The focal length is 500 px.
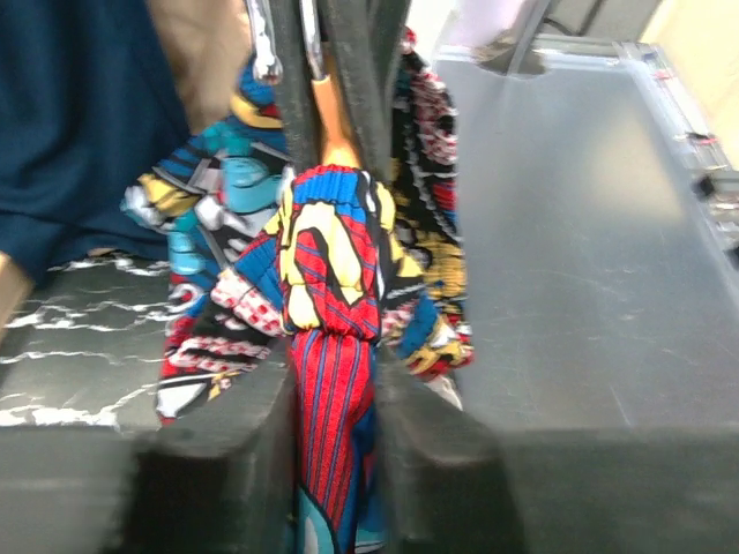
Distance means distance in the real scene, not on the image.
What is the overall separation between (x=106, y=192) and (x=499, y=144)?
0.486m

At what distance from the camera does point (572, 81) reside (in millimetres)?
782

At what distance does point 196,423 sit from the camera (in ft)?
0.255

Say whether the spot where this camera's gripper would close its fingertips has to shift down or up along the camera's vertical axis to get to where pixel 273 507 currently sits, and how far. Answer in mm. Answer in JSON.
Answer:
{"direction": "down", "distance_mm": 24}

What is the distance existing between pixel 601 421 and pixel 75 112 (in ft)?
1.841

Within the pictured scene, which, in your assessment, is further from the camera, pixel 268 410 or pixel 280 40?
pixel 280 40

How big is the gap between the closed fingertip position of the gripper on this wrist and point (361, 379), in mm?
43

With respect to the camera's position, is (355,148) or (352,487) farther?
(355,148)

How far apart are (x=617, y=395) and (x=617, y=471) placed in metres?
0.551

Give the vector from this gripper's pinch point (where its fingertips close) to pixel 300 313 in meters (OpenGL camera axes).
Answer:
(-0.004, 0.011, 0.038)

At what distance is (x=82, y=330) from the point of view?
449mm

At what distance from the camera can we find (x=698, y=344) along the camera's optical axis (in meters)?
0.571

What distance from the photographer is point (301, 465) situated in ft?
0.344

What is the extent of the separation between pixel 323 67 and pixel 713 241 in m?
0.702

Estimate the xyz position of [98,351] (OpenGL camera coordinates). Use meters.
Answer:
(-0.250, -0.069, -0.443)

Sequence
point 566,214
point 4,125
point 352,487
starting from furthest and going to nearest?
point 566,214 > point 4,125 > point 352,487

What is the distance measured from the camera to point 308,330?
110 millimetres

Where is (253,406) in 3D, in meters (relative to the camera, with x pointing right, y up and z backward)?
(-0.020, -0.023, -0.086)

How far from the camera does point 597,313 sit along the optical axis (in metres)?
0.567

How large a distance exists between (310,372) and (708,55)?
4.439 ft

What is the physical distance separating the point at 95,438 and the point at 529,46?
0.828m

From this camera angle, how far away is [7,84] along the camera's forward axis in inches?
14.72

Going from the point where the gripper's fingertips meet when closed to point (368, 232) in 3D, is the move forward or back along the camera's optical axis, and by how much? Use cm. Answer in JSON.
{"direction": "back", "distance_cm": 3.2}

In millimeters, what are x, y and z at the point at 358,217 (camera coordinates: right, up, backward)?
(-3, 14, -117)

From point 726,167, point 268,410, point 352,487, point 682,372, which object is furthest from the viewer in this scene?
point 726,167

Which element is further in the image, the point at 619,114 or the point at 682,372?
the point at 619,114

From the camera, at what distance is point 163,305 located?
1.565ft
